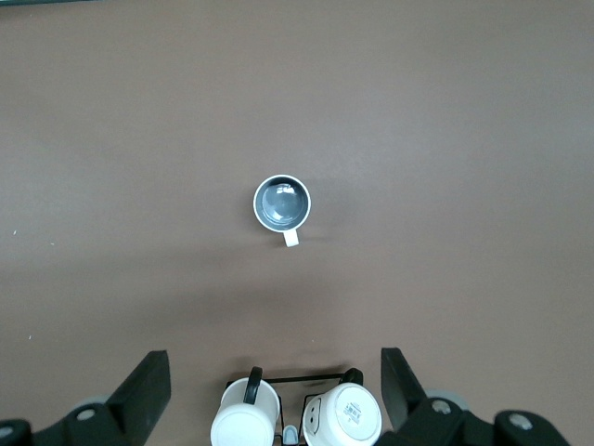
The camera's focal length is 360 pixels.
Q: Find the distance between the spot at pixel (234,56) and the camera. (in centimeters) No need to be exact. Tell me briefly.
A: Along the camera's viewing axis, the spot at pixel (234,56) is 59 cm out.
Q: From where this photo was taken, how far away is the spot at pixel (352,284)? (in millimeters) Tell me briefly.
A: From where the picture was taken, the spot at pixel (352,284) is about 622 mm away.
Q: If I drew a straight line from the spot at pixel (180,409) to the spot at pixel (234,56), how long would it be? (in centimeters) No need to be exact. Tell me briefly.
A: Straight-line distance, the spot at pixel (180,409) to the spot at pixel (234,56): 62 cm.
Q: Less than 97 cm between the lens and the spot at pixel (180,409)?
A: yes
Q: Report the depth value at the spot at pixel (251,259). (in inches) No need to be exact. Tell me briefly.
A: From the lens, the spot at pixel (251,259) is about 24 in away.
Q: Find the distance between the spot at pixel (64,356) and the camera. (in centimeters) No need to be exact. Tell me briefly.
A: The spot at pixel (64,356) has a depth from the camera of 63 cm.
